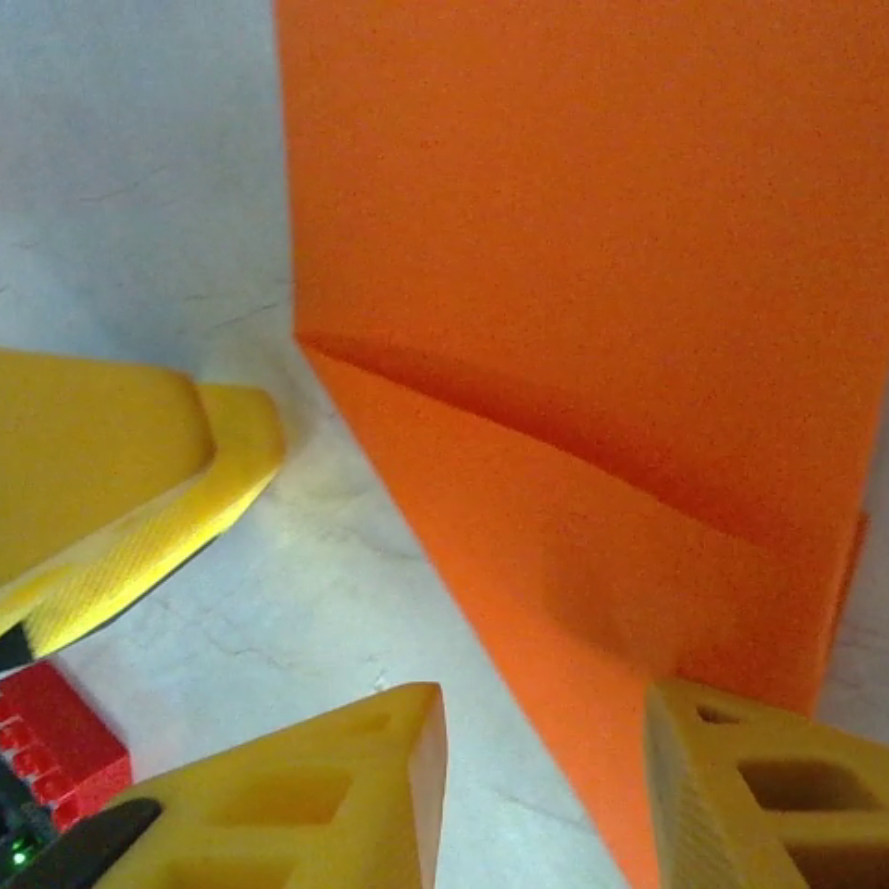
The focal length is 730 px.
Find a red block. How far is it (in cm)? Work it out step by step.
Pixel: (54, 741)
Edge pixels: (15, 771), (93, 712)
Span in pixels = √((93 - 15)² + (771 - 712)²) = 98 px
True span ≈ 3.7 cm
Distance = focal length × true span / span in pixels = 730 × 3.7 / 98 = 27.6 cm
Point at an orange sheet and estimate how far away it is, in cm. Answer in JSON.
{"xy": [602, 236], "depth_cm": 9.2}
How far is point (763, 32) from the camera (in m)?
0.074
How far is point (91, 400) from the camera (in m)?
0.093
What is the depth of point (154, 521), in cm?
12.7
